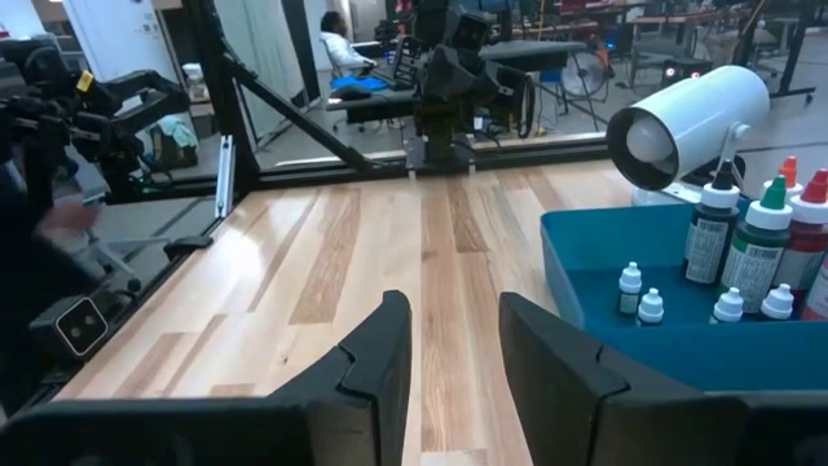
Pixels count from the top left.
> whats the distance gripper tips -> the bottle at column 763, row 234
34.6 centimetres
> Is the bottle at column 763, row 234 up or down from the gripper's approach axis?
down
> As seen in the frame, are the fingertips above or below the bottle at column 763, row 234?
below
